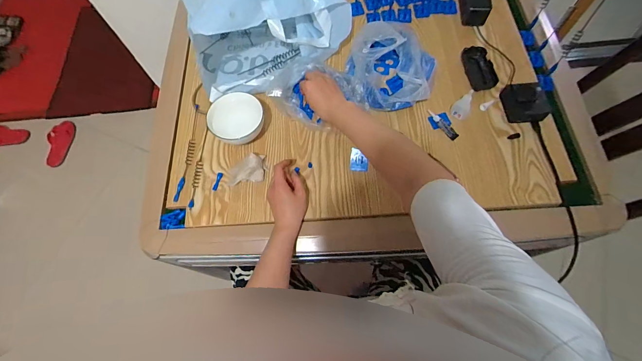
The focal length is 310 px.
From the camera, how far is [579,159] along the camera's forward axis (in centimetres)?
63.3

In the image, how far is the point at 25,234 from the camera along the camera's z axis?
1.88 m

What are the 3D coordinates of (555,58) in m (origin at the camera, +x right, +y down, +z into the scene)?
(0.504, -0.263, 0.670)

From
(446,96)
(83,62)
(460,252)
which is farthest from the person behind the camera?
(83,62)

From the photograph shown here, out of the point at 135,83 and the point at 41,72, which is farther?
the point at 41,72

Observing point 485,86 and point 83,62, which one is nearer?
point 485,86

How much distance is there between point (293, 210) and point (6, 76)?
2565 millimetres

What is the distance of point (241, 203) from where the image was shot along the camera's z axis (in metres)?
0.62

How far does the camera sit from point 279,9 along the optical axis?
0.66m

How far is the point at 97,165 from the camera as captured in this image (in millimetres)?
1712

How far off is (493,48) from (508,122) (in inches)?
7.71

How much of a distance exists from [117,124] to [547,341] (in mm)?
2020

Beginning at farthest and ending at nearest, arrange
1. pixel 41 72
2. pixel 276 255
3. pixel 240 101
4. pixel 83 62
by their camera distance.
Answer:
pixel 41 72
pixel 83 62
pixel 240 101
pixel 276 255

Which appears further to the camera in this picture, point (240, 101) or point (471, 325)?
point (240, 101)

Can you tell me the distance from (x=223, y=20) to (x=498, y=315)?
645mm

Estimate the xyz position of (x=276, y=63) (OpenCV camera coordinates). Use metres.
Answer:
(-0.107, -0.279, 0.744)

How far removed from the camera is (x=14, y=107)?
2052mm

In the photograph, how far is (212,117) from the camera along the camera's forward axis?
0.63 m

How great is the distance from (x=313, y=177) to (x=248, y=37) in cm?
42.1

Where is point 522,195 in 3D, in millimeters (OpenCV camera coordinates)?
(390, 30, 602)

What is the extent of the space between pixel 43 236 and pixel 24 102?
36.06 inches

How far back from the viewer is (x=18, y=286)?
72.08 inches

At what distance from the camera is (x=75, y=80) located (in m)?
1.80
